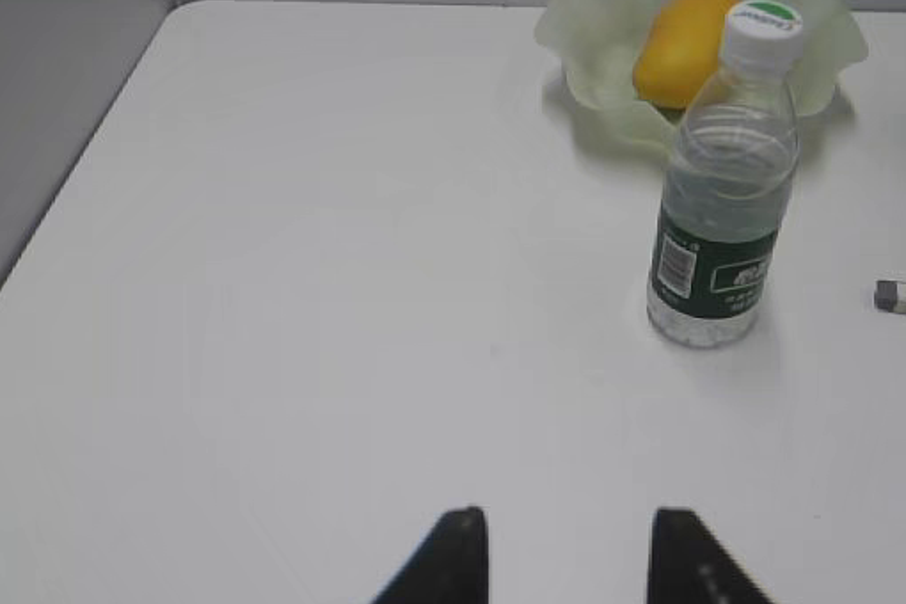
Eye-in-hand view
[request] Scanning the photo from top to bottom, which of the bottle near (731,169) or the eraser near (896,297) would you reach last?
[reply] the eraser
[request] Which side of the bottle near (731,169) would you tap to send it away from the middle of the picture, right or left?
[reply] left
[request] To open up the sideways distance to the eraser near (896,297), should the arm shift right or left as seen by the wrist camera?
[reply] left
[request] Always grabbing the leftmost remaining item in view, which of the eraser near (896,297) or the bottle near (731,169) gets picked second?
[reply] the eraser
